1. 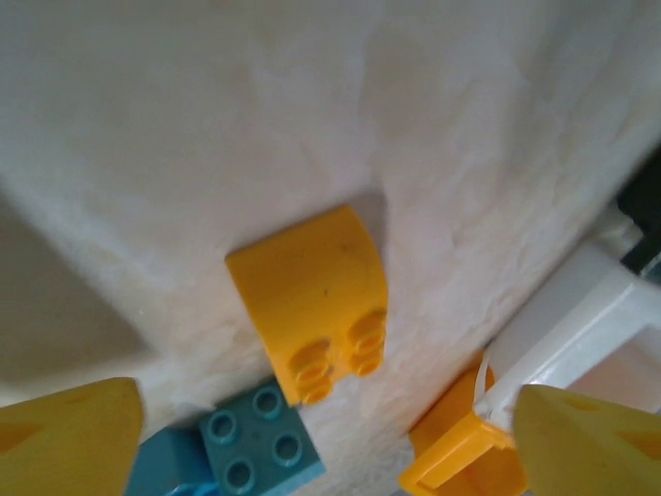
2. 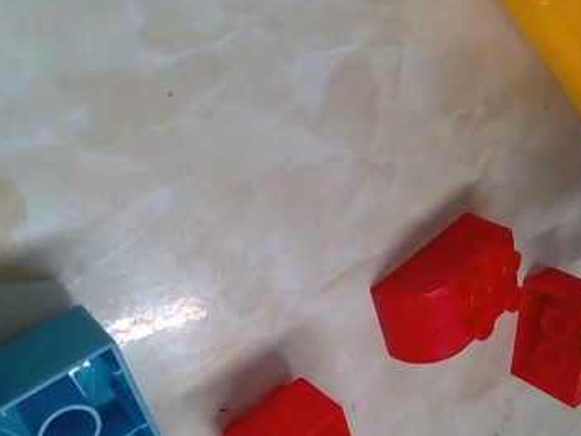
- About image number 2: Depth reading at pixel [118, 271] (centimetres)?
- Looks like 15.0cm.
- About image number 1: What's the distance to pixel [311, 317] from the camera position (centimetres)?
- 9.1cm or so.
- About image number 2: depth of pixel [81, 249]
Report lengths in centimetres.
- Depth: 14.3cm.
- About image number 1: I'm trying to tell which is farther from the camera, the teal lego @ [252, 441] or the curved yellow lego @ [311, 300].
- I'd go with the teal lego.
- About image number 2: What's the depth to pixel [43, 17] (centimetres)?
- Close to 12.5cm.
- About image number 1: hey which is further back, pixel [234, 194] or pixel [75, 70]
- Pixel [234, 194] sits farther back.
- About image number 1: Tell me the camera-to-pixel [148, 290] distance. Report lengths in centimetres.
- 8.5cm or so.
